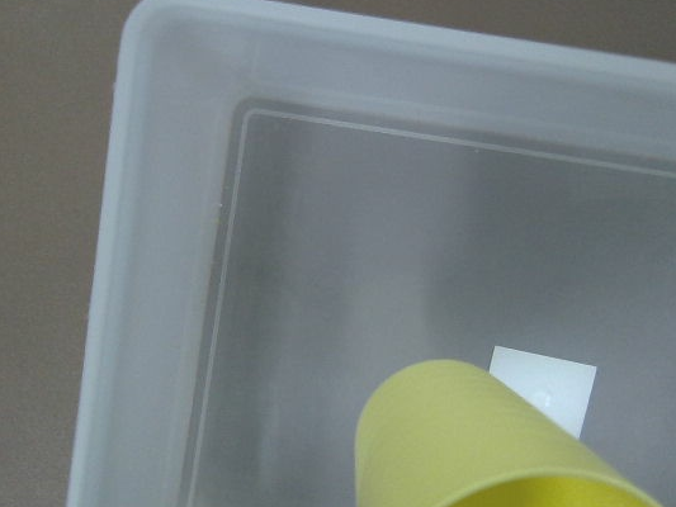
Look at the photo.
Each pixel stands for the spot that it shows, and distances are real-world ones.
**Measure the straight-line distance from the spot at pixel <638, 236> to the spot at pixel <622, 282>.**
2.1 centimetres

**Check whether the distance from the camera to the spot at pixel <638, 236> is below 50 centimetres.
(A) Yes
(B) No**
A

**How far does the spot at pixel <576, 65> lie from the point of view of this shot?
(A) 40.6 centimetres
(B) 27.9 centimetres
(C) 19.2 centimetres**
C

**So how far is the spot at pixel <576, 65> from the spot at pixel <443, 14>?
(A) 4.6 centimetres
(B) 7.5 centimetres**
B

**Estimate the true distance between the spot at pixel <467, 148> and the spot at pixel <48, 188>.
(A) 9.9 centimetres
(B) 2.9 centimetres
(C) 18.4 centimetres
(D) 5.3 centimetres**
C

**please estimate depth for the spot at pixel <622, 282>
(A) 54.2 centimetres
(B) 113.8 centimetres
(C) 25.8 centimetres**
C

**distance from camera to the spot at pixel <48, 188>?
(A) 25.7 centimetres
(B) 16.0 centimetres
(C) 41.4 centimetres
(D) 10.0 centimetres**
A

